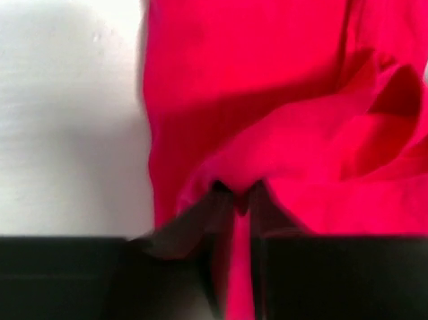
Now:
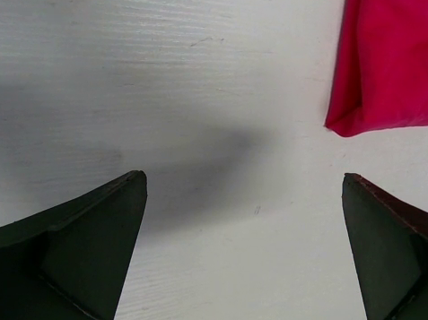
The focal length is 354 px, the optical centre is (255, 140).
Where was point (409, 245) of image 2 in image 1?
on the gripper
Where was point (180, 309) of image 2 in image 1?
out of view
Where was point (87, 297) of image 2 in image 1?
on the gripper
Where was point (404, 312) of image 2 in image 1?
on the gripper
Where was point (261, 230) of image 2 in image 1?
out of view
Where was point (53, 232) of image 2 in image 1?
on the gripper
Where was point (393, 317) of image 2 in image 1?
on the gripper
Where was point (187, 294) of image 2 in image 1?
out of view
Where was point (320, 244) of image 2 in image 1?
out of view
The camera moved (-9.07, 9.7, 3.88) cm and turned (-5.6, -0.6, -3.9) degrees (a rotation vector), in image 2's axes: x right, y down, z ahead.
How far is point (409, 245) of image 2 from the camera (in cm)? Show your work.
Same point in image 1: it moves with the camera, so can't triangulate
Depth ≈ 8.3 cm
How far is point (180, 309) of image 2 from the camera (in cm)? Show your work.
Same point in image 1: out of view, so can't triangulate
Depth ≈ 24.8 cm
